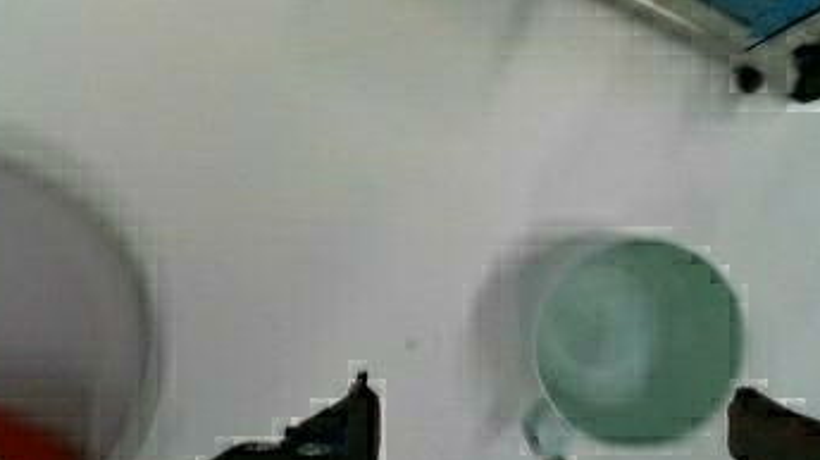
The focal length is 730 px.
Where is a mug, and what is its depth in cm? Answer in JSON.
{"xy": [632, 320], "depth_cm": 44.8}
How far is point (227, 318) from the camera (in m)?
0.449
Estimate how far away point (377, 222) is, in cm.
45.4
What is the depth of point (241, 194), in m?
0.450
